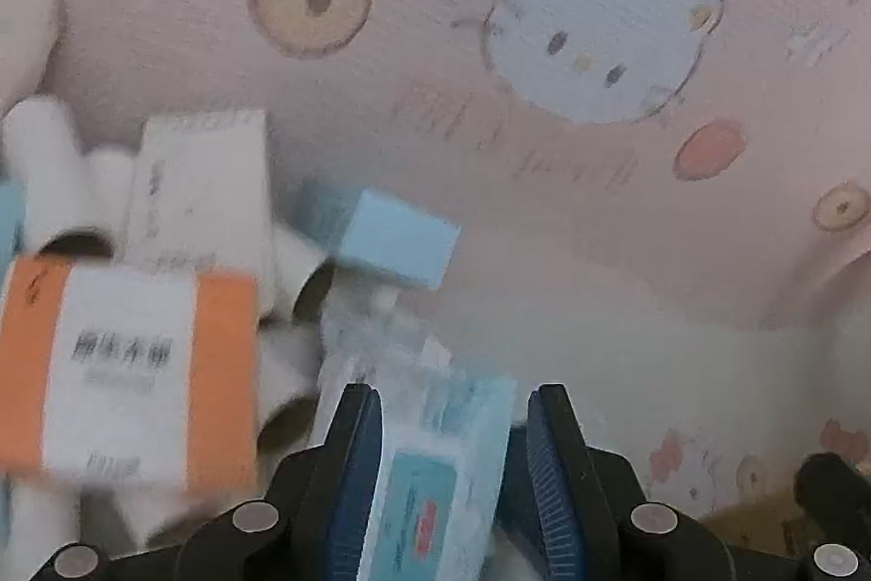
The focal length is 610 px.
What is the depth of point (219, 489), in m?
0.199
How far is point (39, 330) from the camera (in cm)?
20.0
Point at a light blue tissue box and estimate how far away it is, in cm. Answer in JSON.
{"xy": [367, 228], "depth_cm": 31.4}
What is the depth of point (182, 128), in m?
0.323
